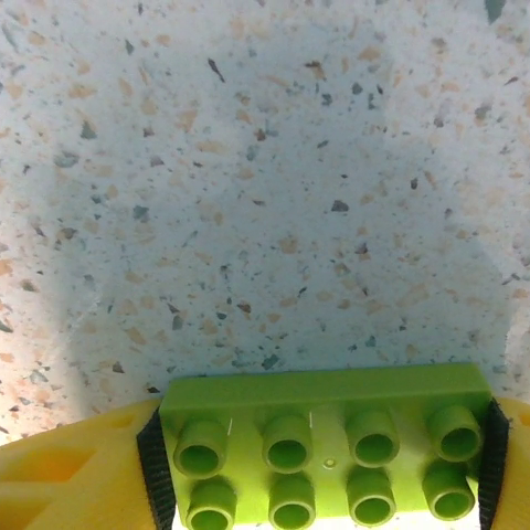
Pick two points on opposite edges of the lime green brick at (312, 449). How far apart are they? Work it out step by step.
Real span ≈ 5.9 cm
Endpoints: (169, 457), (481, 441)
Span in the image = sqrt((481 - 169)^2 + (457 - 441)^2) = 312 px
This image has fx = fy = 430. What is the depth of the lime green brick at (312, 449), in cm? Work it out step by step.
Depth = focal length * real span / span in the image = 430 * 5.9 / 312 = 8.1 cm
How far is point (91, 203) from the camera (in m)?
0.075
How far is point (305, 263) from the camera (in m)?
0.081
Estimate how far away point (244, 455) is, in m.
0.086
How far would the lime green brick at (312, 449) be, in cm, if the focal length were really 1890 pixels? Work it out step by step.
Depth = focal length * real span / span in the image = 1890 * 5.9 / 312 = 35.7 cm
